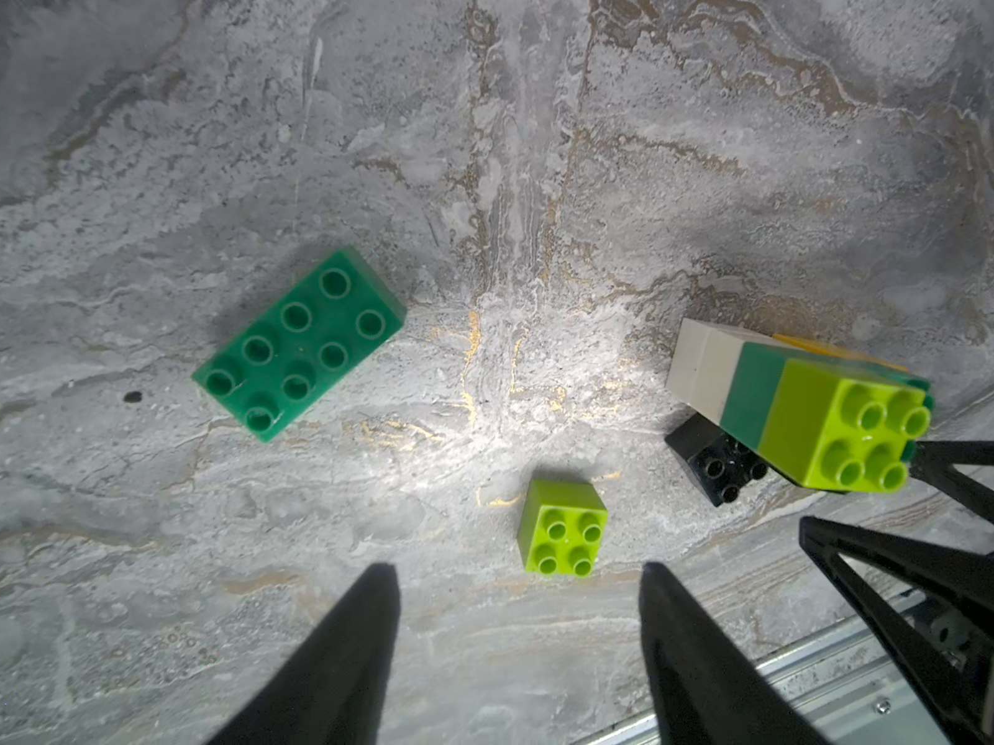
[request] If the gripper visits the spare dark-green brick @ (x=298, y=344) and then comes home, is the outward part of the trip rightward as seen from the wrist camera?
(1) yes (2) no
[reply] 2
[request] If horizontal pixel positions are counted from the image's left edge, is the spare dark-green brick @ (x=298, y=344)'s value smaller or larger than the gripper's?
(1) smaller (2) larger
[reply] 1
